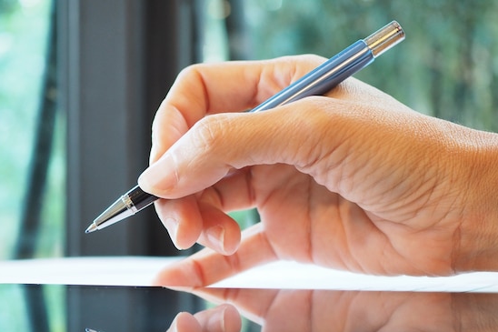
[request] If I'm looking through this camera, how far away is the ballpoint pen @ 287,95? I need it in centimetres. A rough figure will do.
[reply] ~33 centimetres
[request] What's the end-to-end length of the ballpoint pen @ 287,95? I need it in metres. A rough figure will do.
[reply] ~0.14 metres
